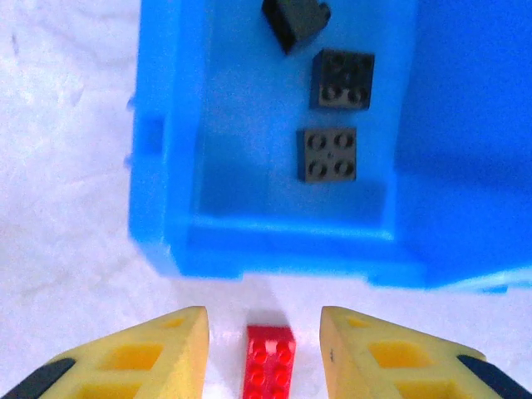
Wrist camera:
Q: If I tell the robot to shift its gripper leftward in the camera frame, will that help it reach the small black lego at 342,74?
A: no
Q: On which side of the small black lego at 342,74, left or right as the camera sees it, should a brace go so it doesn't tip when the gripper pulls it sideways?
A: left
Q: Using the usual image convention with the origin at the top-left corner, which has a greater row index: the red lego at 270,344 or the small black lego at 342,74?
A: the red lego
